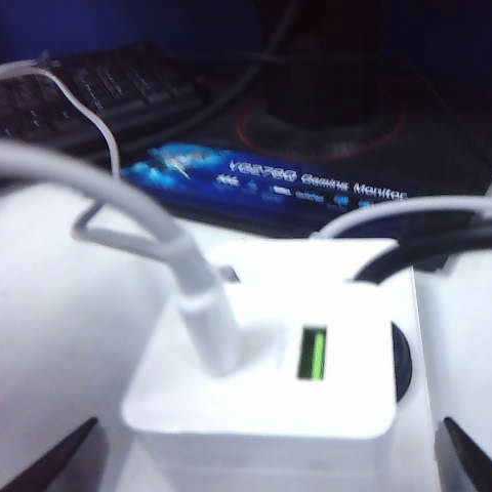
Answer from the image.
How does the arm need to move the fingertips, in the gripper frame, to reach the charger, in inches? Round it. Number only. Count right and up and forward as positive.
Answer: +0, +1, +0
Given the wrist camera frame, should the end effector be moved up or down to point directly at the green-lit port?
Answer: up
